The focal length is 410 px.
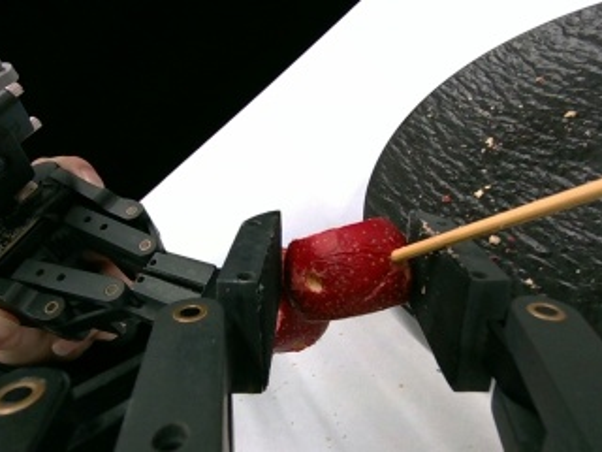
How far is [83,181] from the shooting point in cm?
18.6

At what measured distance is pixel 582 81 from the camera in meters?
0.202

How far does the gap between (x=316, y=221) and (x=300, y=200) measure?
0.037 meters

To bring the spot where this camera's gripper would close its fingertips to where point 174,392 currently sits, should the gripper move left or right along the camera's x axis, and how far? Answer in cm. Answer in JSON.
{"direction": "left", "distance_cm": 2.9}

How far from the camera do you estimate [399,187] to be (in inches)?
8.95

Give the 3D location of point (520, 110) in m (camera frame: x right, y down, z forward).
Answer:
(0.119, -0.063, 0.217)

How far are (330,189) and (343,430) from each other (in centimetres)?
17.2

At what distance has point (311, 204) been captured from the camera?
0.305 m

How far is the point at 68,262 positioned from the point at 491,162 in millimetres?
210

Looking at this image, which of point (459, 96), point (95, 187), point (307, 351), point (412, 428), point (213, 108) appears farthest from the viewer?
point (213, 108)

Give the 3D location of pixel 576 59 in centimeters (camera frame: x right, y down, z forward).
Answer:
(14.6, -8.9, 21.0)

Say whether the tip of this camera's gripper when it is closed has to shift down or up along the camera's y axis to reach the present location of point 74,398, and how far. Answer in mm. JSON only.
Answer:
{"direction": "down", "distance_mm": 19}

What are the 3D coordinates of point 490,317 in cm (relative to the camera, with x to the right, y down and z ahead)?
(3.4, 1.6, 7.1)

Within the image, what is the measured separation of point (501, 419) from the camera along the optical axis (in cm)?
6.6

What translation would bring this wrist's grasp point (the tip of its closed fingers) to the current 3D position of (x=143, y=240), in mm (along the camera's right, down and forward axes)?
(-76, -1, 55)

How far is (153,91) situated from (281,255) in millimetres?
1022

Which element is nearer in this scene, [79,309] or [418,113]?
[79,309]

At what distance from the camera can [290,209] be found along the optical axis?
0.318 metres

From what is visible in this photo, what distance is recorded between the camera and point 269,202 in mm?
346

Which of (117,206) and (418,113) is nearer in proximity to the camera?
(117,206)

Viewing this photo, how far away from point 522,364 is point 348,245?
4.1cm

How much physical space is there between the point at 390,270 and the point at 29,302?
0.146 metres

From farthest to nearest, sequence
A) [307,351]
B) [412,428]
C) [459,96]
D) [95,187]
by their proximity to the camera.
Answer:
[459,96] > [307,351] > [95,187] > [412,428]

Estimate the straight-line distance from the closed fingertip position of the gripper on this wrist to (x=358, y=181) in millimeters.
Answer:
181

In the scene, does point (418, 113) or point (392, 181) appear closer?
point (392, 181)

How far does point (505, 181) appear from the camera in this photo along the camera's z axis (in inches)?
7.71

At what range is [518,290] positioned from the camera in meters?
0.155
